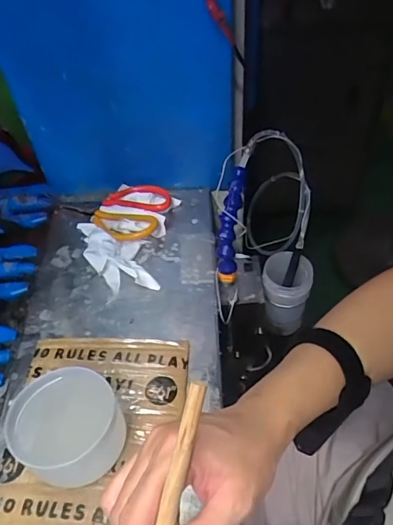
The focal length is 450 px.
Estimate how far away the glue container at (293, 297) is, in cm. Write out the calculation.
Opposite edges: (302, 255), (280, 334)
Real size ≈ 12.9 cm
Size in the image = √((302 - 280)² + (334 - 255)²) = 82 px
Distance from the camera = focal length × real size / size in the image = 450 × 12.9 / 82 = 70.8 cm
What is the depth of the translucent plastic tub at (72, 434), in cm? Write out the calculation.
Opposite edges: (3, 429), (126, 429)
Real size ≈ 11.6 cm
Size in the image = 126 - 3 = 123 px
Distance from the camera = focal length × real size / size in the image = 450 × 11.6 / 123 = 42.4 cm
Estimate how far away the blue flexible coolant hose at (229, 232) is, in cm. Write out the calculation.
Opposite edges: (237, 166), (226, 282)
Real size ≈ 14.9 cm
Size in the image = √((237 - 226)² + (282 - 166)²) = 117 px
Distance from the camera = focal length × real size / size in the image = 450 × 14.9 / 117 = 57.3 cm
